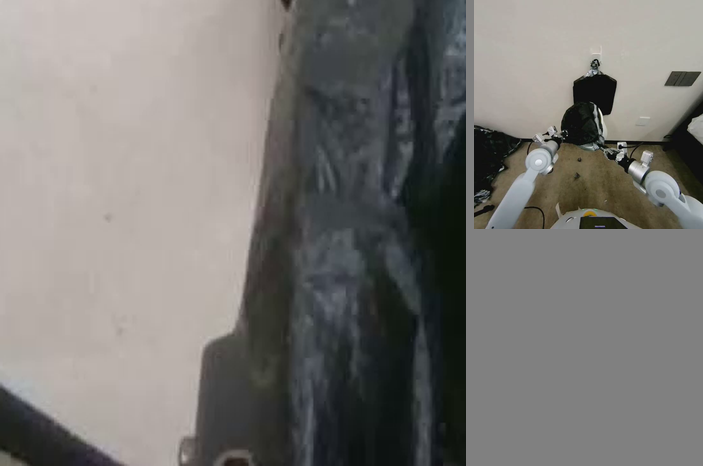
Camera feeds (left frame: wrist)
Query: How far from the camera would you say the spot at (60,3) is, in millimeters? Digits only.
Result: 364
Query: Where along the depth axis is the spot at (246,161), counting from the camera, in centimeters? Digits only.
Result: 41.6
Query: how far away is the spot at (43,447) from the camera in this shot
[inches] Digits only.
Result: 22.8
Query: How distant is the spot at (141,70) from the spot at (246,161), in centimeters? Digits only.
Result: 7.8
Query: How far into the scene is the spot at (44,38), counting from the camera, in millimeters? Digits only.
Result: 376
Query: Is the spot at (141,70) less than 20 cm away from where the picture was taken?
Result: no
